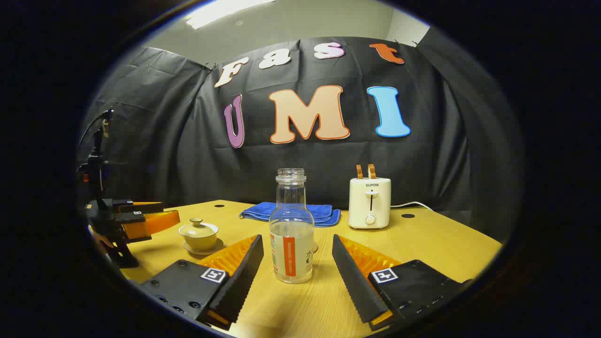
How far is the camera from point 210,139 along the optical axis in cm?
80.8

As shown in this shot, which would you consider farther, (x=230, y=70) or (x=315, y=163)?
(x=230, y=70)

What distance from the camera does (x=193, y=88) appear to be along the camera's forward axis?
78.7 centimetres

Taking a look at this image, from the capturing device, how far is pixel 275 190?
0.695 meters

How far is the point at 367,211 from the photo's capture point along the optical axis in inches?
14.12

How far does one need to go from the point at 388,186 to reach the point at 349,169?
0.245 metres

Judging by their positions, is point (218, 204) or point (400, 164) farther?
point (218, 204)

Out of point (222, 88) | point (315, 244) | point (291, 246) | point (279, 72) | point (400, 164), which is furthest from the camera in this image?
point (222, 88)

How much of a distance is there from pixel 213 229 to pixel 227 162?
60.9 cm

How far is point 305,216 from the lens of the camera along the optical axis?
0.559ft

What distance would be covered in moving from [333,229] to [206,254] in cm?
33.7

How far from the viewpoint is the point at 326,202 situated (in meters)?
0.621

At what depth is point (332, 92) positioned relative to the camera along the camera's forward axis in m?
0.568

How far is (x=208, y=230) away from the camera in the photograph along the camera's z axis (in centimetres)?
24.0

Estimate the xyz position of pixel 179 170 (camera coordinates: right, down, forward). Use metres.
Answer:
(-0.818, -0.018, 0.759)

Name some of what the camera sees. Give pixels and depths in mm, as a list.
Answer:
- toaster (370, 202): 357 mm

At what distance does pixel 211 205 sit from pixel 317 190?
54.1 centimetres

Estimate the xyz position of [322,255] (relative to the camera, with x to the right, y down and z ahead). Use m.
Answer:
(0.044, 0.188, 0.259)
